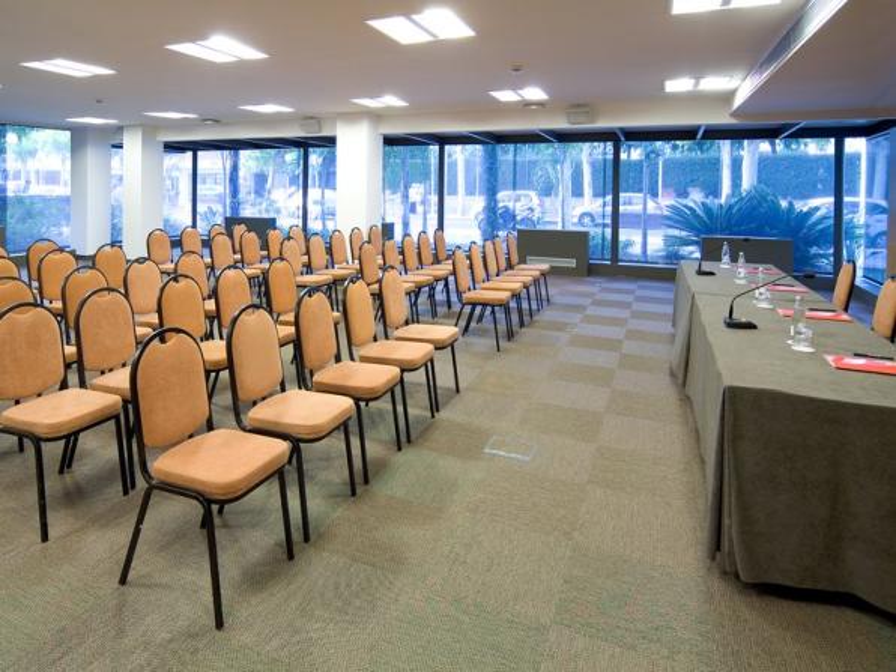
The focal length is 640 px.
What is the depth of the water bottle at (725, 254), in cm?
742.6
